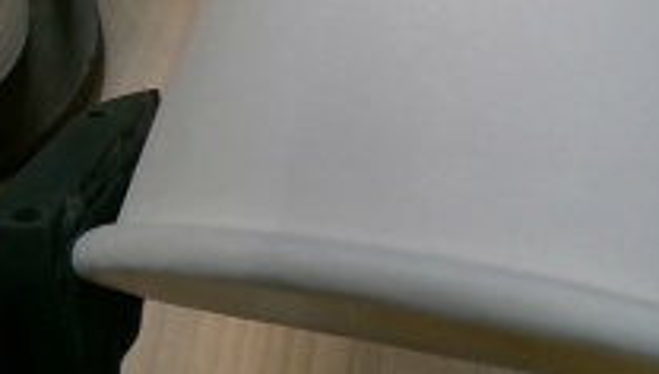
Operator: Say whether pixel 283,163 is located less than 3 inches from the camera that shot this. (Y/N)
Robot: Y
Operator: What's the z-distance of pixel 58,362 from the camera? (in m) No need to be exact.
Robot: approximately 0.07 meters
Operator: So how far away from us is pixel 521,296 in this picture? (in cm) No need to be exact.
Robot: approximately 5 centimeters
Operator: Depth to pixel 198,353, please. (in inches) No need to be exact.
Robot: approximately 8 inches
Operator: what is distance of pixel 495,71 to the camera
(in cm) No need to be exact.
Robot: approximately 5 centimeters
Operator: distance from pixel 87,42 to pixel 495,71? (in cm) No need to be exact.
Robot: approximately 20 centimeters
